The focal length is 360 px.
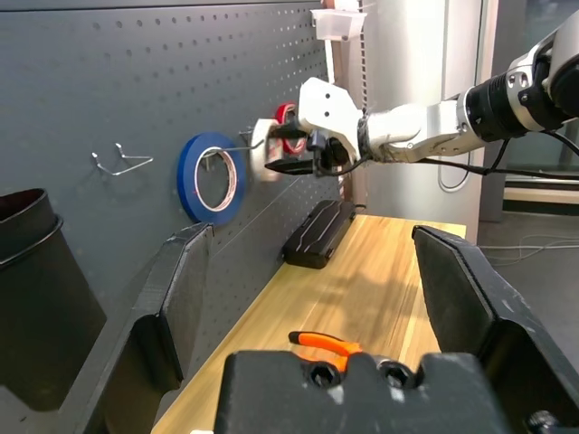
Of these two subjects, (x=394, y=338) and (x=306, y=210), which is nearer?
(x=394, y=338)

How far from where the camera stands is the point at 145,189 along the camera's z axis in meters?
0.366

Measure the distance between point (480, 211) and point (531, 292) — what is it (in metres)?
0.510

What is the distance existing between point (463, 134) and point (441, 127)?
22 mm

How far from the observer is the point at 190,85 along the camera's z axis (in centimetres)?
41.2

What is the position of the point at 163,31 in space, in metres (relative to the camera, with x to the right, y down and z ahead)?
(-0.130, -0.195, 0.371)

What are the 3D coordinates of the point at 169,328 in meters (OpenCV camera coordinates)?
(-0.028, 0.026, 0.083)

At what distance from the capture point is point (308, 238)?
2.116 feet

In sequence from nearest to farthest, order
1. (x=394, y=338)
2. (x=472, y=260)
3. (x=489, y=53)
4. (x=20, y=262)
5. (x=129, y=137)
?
(x=472, y=260) < (x=20, y=262) < (x=129, y=137) < (x=394, y=338) < (x=489, y=53)

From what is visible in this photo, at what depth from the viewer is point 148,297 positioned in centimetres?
8.4

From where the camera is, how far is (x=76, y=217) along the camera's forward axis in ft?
1.001

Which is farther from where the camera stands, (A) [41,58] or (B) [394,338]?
(B) [394,338]

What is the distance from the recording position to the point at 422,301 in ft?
1.662

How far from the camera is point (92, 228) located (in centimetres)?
31.9

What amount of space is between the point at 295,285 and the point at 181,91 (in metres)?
0.339

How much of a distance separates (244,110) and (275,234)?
0.211 meters

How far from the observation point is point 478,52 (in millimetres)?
907

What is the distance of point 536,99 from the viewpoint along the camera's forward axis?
28.6cm

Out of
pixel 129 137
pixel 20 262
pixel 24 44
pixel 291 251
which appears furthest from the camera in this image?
pixel 291 251

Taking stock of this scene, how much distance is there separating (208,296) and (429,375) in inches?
16.82

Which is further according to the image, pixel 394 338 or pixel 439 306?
pixel 394 338

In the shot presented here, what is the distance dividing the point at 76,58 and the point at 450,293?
33.4cm

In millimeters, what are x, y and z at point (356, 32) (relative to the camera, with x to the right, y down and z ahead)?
(139, -374, 714)
